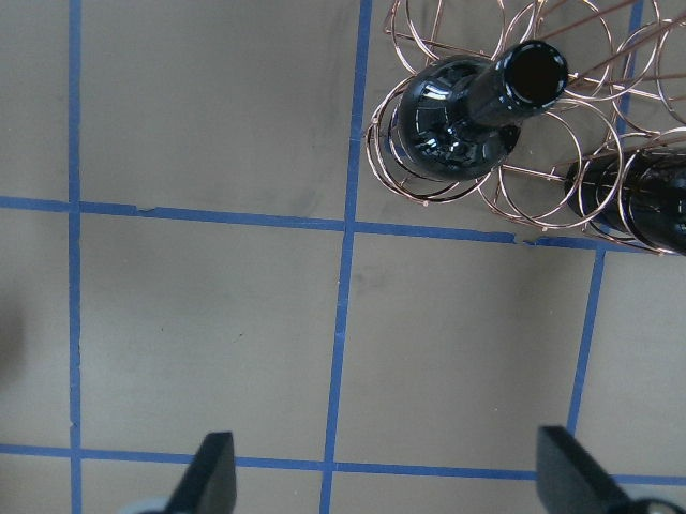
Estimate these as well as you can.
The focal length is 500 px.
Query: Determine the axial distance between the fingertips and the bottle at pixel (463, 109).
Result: Roughly 98 mm ahead of the tips.
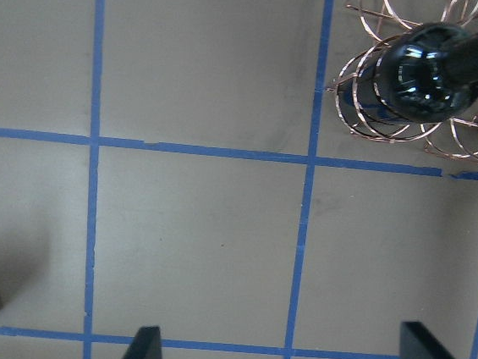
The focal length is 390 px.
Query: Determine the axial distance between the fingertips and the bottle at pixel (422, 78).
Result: Roughly 119 mm ahead of the tips.
